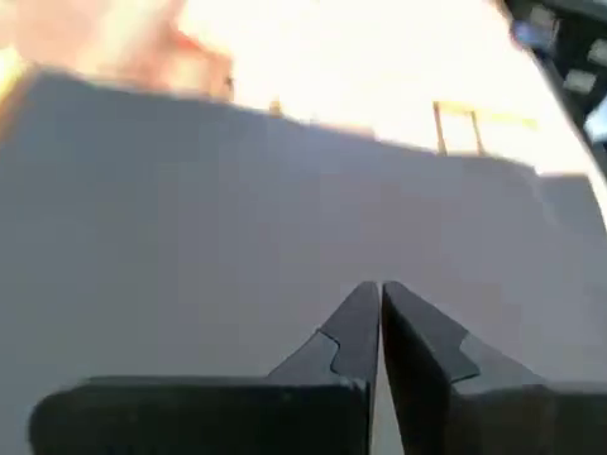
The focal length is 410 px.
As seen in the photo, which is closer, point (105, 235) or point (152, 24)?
point (105, 235)

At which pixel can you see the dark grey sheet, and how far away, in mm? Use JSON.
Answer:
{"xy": [253, 240], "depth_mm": 199}

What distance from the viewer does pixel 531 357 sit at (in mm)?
188

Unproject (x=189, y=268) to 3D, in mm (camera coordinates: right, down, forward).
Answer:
(-49, 18, 183)

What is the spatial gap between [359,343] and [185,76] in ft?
0.827

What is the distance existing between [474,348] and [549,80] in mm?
450

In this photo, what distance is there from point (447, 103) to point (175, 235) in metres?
0.246

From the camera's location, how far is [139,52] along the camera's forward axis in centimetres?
28.0

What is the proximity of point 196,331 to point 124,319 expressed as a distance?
2.7 cm

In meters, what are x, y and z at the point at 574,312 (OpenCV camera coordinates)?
(0.150, 0.047, 0.211)

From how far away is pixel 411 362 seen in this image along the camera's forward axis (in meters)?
0.075

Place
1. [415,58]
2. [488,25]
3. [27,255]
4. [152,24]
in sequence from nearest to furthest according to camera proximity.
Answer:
[27,255], [152,24], [415,58], [488,25]

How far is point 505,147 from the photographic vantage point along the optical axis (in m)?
0.304

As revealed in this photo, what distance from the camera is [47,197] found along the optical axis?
0.192m

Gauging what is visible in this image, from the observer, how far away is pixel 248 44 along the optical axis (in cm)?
31.5

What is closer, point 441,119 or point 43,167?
point 43,167

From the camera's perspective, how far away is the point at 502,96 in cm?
35.7

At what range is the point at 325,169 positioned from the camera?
0.242 meters
